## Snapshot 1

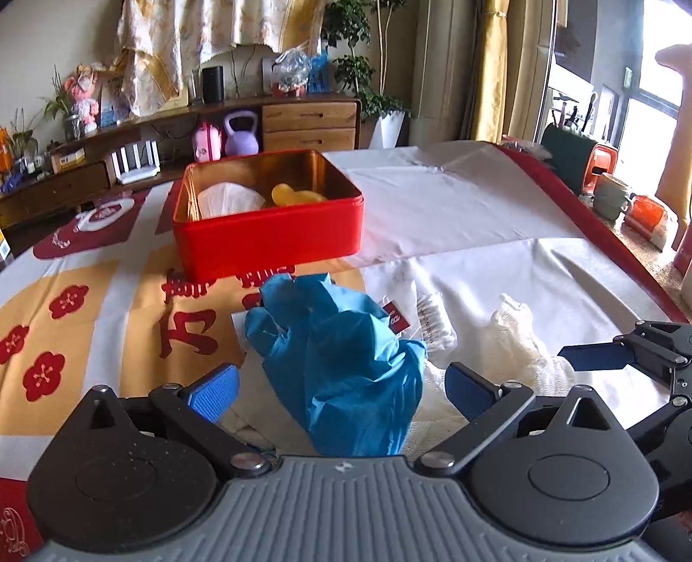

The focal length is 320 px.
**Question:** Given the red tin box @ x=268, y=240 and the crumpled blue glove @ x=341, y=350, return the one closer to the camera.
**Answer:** The crumpled blue glove.

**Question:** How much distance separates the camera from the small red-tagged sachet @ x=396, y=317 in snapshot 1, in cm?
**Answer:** 18.3 centimeters.

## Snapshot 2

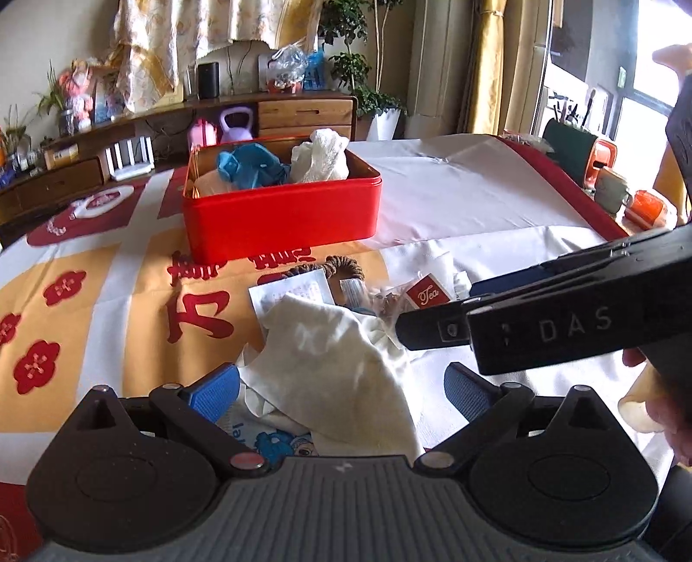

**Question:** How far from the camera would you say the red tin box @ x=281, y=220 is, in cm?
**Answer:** 27.0 centimeters.

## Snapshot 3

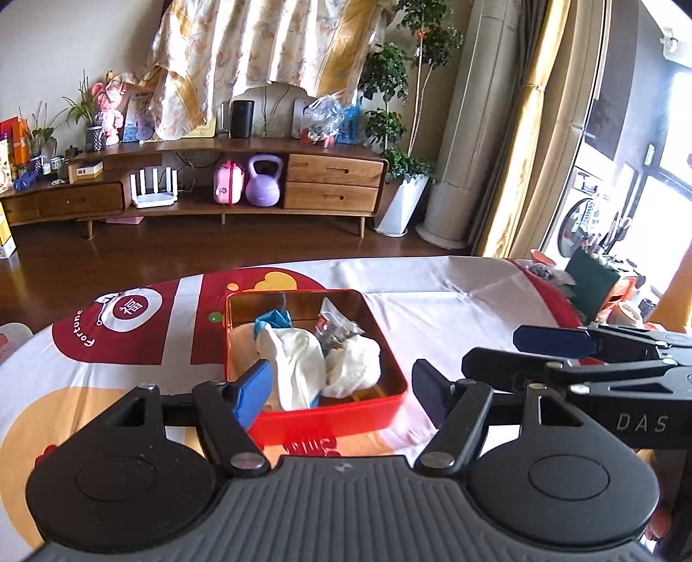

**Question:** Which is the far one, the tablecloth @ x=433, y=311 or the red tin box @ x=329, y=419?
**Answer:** The tablecloth.

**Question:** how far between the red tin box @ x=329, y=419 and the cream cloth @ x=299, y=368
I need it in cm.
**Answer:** 6.2 centimeters.

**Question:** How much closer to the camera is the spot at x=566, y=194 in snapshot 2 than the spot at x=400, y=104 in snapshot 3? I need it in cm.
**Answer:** 114.9 centimeters.

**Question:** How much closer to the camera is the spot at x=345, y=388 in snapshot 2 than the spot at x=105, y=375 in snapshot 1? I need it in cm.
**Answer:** 4.5 centimeters.

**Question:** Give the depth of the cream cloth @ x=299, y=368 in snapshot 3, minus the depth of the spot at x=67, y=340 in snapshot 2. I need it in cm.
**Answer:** 14.0 centimeters.

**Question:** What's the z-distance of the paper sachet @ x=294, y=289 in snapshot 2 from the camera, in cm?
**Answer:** 20.0 centimeters.

